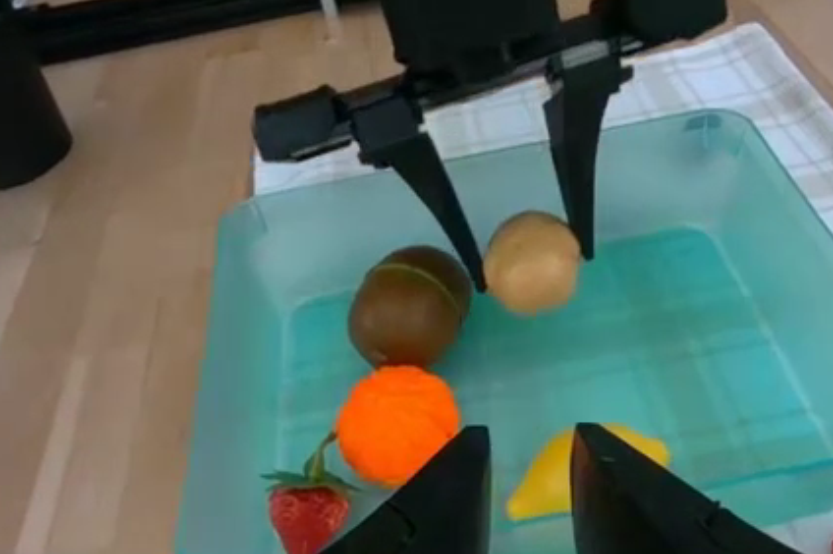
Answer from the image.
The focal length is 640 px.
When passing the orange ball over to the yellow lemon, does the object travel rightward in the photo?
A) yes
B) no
A
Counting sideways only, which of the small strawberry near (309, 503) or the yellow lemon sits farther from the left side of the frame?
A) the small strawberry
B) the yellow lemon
B
